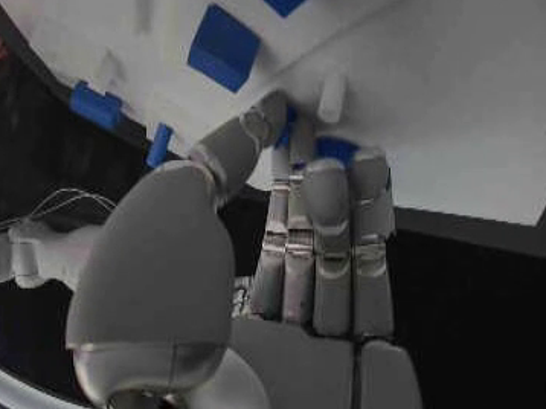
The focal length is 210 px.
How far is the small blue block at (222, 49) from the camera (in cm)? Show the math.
Real size ~ 1.8 cm
Edge pixels: (208, 73), (240, 23)
Size in the image = sqrt((240 - 208)**2 + (73 - 23)**2) = 59 px
Depth = focal length * real size / size in the image = 210 * 1.8 / 59 = 6.4 cm
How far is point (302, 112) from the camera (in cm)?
10.5
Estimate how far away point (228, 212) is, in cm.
95.0
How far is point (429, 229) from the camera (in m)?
0.167
